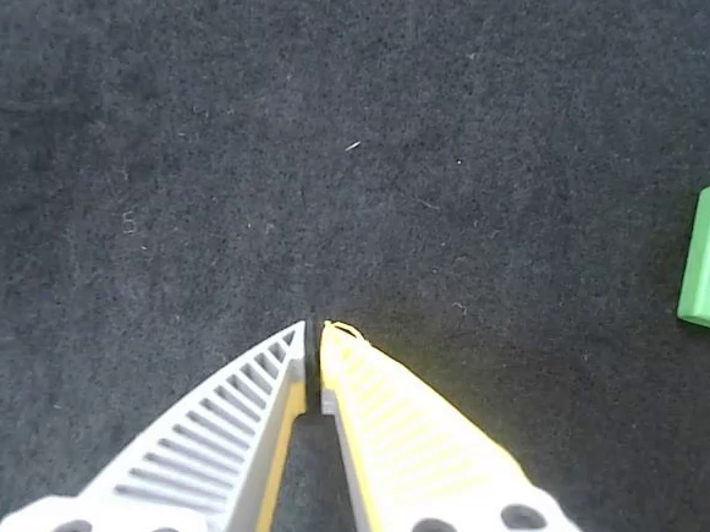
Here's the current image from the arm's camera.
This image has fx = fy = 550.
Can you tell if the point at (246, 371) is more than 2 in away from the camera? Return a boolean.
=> True
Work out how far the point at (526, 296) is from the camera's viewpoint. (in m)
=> It's 0.143 m away.
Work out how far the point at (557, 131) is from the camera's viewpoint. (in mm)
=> Maybe 149 mm.
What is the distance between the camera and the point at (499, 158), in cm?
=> The depth is 14.8 cm.
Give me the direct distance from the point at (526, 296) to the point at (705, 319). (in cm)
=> roughly 4.1 cm
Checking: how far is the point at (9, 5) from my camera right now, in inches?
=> The camera is 6.2 in from the point at (9, 5).
